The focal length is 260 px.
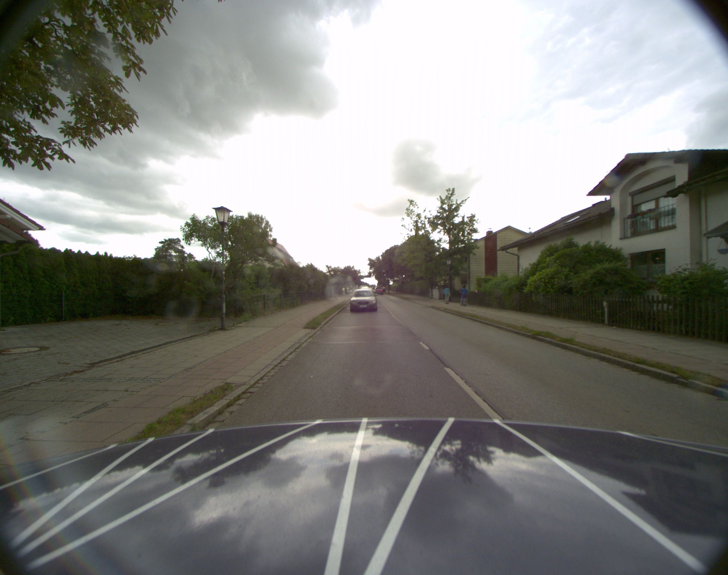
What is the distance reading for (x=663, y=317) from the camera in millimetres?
6747

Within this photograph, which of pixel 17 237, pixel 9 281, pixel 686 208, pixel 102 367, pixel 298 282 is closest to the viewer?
pixel 102 367

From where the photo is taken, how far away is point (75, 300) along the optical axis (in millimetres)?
10027

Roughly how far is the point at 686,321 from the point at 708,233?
19.7 ft

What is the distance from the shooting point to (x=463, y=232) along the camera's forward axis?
95.8 ft

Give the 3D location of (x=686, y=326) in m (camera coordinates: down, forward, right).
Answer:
(0.88, 6.27, 7.87)

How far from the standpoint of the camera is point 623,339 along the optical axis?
23.1ft

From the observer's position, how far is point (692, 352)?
5600mm

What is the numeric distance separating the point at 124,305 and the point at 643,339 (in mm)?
19267

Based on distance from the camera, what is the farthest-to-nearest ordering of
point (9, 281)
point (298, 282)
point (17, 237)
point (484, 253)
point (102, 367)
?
point (484, 253) > point (298, 282) > point (9, 281) > point (17, 237) > point (102, 367)

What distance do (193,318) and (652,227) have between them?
2084cm

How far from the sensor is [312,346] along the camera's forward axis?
289 inches

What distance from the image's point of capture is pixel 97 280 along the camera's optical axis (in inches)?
431

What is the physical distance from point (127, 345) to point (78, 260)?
6.84m

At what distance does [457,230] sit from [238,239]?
25244 millimetres

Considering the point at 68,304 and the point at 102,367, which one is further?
the point at 68,304

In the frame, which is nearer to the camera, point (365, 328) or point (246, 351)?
point (246, 351)

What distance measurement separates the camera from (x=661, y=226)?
10533 millimetres

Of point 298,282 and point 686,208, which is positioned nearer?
point 686,208

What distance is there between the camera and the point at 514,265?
31.2 m

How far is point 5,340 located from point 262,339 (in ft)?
20.4

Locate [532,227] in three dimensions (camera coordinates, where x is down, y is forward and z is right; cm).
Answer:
(-962, 3914, 2559)

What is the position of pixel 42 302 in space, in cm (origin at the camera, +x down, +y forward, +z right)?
(41, 897, -1132)
